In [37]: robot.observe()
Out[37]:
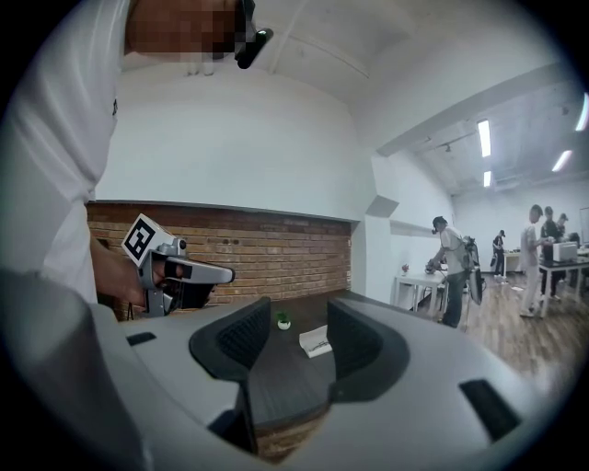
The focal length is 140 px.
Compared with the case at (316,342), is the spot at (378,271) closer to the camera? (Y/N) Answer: N
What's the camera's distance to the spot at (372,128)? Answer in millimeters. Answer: 1152 mm
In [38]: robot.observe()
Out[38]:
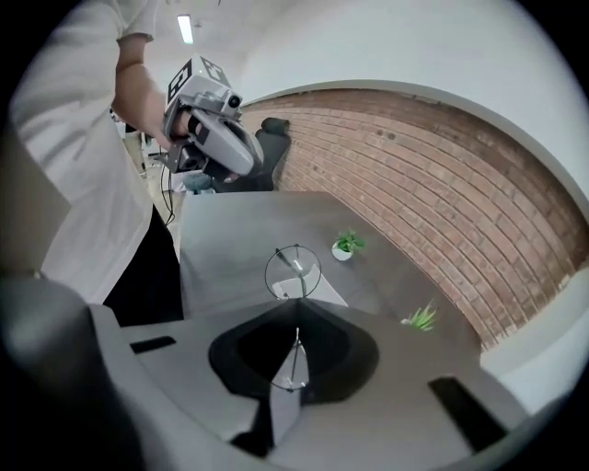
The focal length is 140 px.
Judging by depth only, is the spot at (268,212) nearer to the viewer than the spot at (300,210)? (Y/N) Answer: Y
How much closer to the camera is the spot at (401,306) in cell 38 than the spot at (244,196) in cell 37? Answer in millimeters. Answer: 520 mm
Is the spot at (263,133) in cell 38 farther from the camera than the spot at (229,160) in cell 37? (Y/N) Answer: Y
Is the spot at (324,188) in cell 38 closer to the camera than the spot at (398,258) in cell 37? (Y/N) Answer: Y
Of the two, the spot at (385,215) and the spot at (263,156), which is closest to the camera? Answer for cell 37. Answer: the spot at (263,156)
